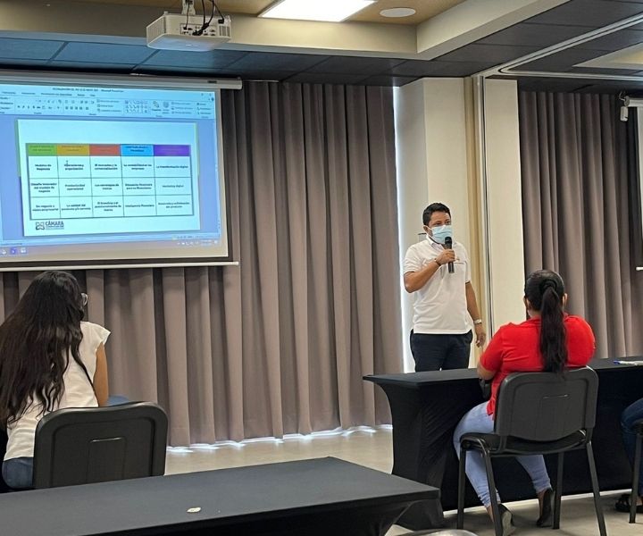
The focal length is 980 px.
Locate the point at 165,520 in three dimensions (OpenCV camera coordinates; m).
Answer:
(-0.29, 0.47, 1.80)

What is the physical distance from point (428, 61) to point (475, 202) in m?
1.11

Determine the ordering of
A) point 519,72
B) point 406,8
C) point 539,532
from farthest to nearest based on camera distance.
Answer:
point 519,72 → point 406,8 → point 539,532

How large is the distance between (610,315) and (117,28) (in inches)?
174

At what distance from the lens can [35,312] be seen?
3.22 meters

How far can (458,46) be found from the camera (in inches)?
230

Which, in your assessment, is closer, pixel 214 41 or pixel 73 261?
pixel 214 41

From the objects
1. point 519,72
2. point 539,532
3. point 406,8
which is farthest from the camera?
point 519,72

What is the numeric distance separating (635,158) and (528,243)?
112 centimetres

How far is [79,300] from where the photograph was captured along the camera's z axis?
3.30m

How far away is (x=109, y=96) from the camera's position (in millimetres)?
6141

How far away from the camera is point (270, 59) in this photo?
5.96 m

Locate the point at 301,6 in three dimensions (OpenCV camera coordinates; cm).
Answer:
(-11, -146, 544)

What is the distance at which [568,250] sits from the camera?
7.35 meters

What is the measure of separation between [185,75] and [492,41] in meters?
1.99

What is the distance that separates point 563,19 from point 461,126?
1480mm

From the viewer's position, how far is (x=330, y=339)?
22.2 feet

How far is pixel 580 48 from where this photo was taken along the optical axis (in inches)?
239

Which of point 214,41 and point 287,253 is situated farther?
point 287,253

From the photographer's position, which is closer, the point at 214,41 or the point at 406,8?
the point at 214,41

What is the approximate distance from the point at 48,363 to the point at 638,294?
565 cm

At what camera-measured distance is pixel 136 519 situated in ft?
5.98

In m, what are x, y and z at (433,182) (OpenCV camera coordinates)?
(0.76, -0.58, 6.63)
